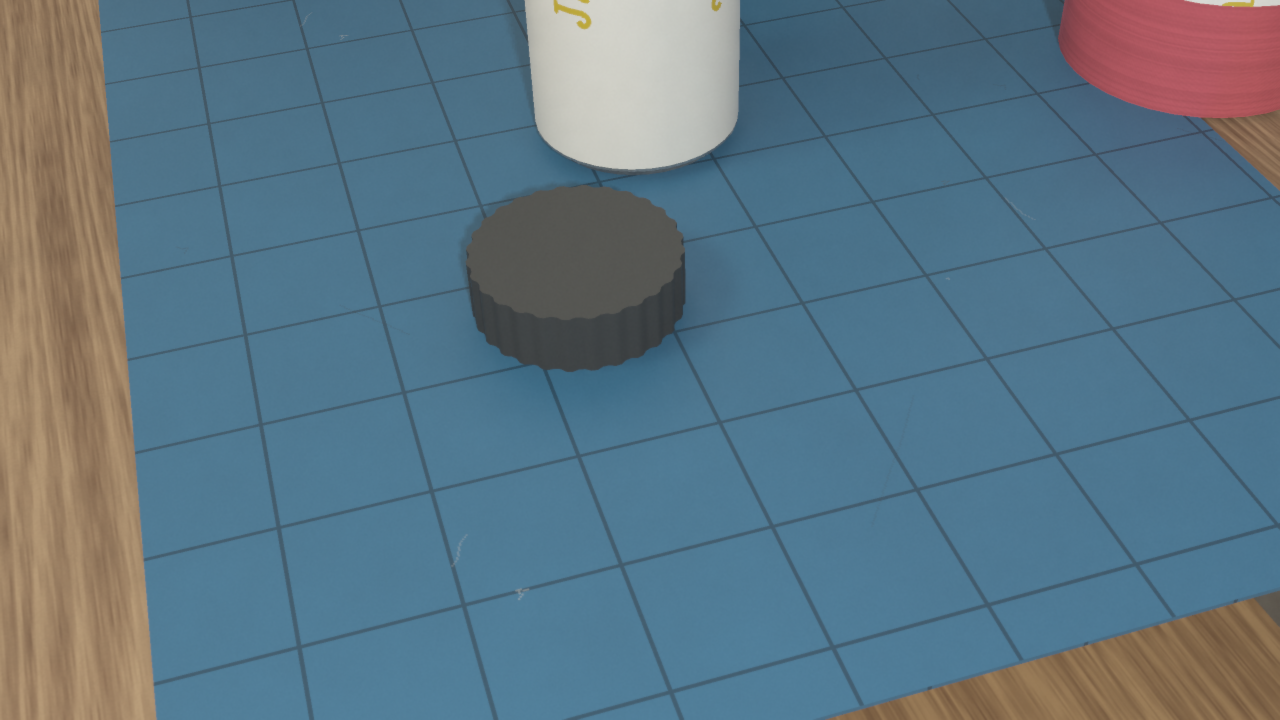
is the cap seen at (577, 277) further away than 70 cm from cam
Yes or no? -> no
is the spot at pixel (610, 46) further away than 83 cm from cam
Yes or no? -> no
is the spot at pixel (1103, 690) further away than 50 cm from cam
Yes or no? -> yes
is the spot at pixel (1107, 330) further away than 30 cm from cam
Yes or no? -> yes
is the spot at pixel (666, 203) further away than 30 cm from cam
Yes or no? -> yes
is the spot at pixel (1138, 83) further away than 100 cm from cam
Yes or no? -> no
